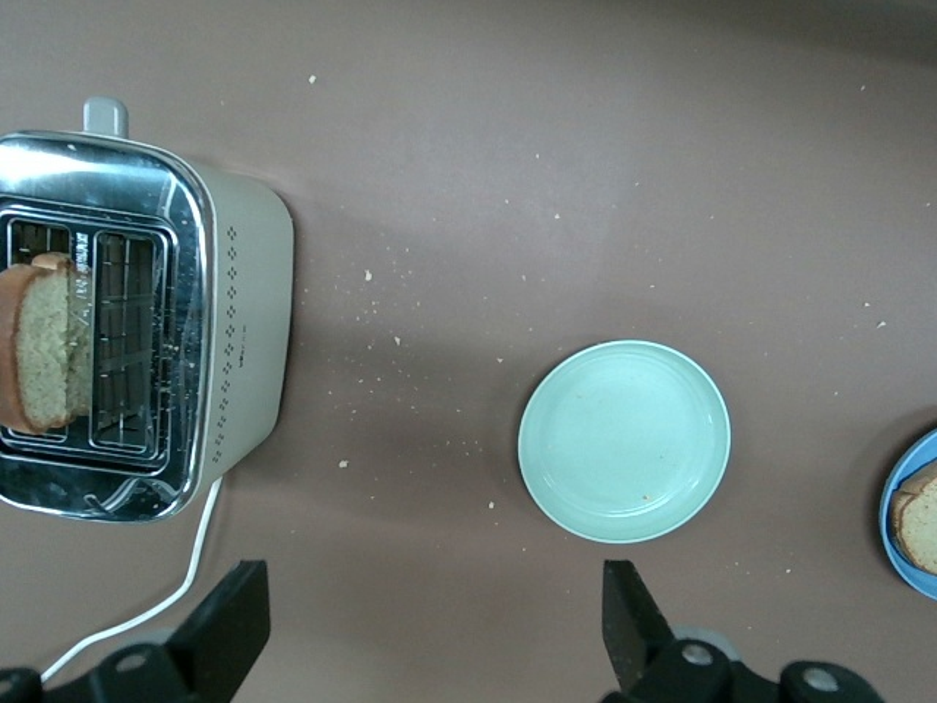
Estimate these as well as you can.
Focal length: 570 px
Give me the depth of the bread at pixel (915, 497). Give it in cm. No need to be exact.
Its depth is about 54 cm.

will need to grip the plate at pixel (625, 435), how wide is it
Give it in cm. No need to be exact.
My estimate is 20 cm.

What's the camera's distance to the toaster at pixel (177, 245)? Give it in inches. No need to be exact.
It's 13 in away.

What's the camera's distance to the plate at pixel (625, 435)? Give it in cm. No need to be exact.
I'd estimate 55 cm.

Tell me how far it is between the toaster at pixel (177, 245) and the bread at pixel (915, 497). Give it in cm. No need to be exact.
About 66 cm, straight-line.

